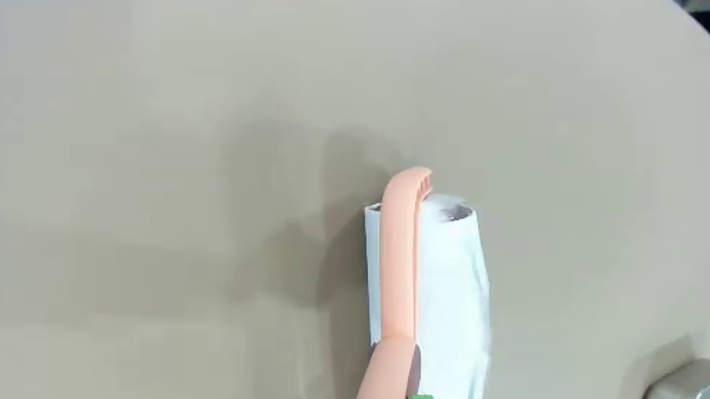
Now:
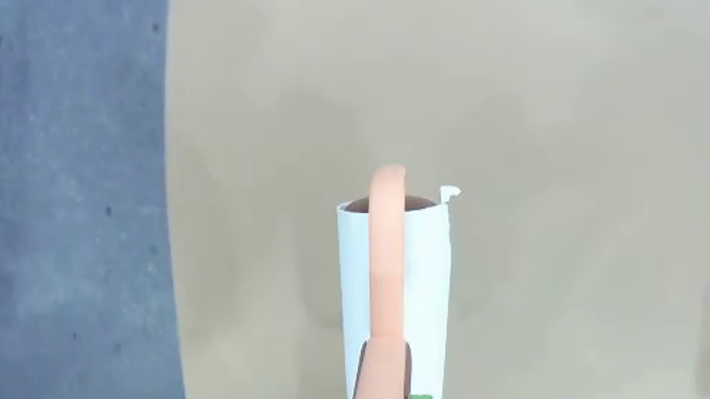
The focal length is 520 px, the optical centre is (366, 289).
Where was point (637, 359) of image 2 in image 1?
out of view
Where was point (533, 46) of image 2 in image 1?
[494, 87]
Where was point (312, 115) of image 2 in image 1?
[150, 203]
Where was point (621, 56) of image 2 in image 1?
[590, 104]
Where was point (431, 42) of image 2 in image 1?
[356, 73]
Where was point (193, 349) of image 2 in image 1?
out of view
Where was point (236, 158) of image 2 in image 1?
[22, 285]
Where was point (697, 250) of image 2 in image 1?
[625, 333]
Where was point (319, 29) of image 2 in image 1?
[174, 42]
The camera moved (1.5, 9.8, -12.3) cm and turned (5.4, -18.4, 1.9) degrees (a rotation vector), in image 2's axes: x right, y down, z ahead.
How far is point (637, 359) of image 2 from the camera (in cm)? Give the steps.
Same point in image 1: out of view, so can't triangulate
Estimated depth ≈ 41.8 cm
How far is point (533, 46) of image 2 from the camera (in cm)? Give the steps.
Same point in image 1: (494, 87)
Lens distortion: too large to triangulate
Estimated depth ≈ 35.1 cm
